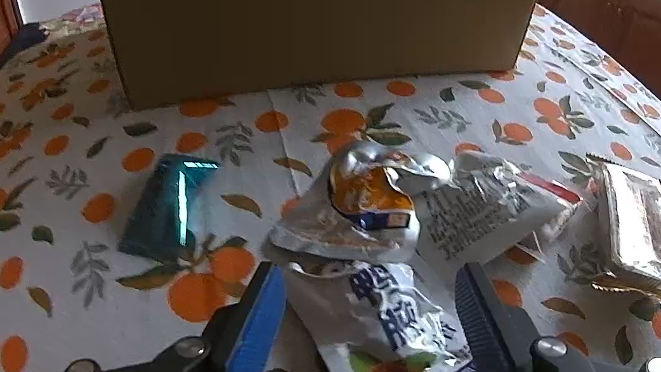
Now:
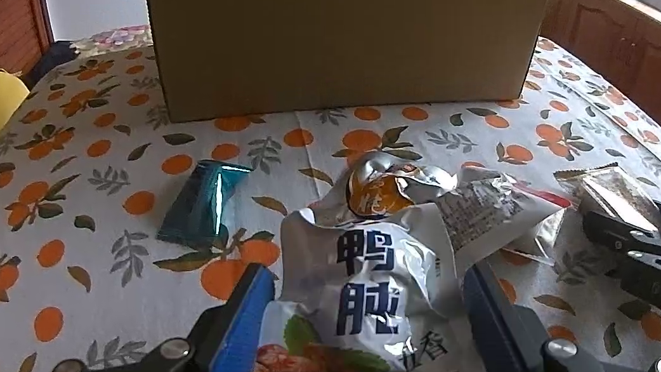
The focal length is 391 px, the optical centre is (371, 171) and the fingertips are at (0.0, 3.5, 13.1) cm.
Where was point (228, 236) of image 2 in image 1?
[196, 244]
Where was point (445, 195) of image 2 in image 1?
[442, 188]
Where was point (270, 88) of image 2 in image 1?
[239, 66]
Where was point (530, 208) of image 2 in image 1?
[537, 204]
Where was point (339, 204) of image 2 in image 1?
[321, 202]
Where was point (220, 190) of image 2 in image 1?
[183, 190]
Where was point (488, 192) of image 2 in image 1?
[491, 184]
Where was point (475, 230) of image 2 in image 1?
[477, 230]
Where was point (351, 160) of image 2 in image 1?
[332, 147]
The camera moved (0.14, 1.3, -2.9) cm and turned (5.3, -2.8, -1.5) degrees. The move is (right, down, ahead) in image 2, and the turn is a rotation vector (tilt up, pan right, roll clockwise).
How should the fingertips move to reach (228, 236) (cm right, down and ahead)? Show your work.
Same point in image 1: (196, 244)
Lens distortion: noticeable, but triangulation still works here
With the camera's turn undone = (196, 244) rotated by (-5.3, 2.8, 1.5) degrees = (213, 276)
Parallax in y = 276 - 236 = 40 px
Pixels from centre = 276 - 171 = 105 px
Depth = (focal length * move down - pixels from centre * move ahead) / parallax = (391 * 1.3 - 105 * (-2.9)) / 40 = (508.3 - (-304.5)) / 40 = 812.8 / 40 = 20.3 cm
Right of the camera ≈ -7.8 cm
Down from the camera ≈ 3.6 cm
From the fingertips = (right, down, depth) - fingertips = (-7.8, 3.6, 20.3) - (0.0, 3.5, 13.1) = (-7.8, 0.1, 7.2) cm
Between the fingers? no
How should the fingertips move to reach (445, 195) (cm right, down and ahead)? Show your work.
Same point in image 1: (442, 188)
Lens distortion: small
With the camera's turn undone = (442, 188) rotated by (-5.3, 2.8, 1.5) degrees = (462, 227)
Parallax in y = 227 - 195 = 32 px
Pixels from centre = 227 - 171 = 56 px
Depth = (focal length * move down - pixels from centre * move ahead) / parallax = (391 * 1.3 - 56 * (-2.9)) / 32 = (508.3 - (-162.4)) / 32 = 670.7 / 32 = 21.0 cm
Right of the camera = (x - centre x) * depth / focal length = (445 - 371) * 21.0 / 391 = 4.0 cm
Down from the camera = (y - centre y) * depth / focal length = (195 - 171) * 21.0 / 391 = 1.3 cm
From the fingertips = (right, down, depth) - fingertips = (4.0, 1.3, 21.0) - (0.0, 3.5, 13.1) = (4.0, -2.2, 7.9) cm
Between the fingers? no
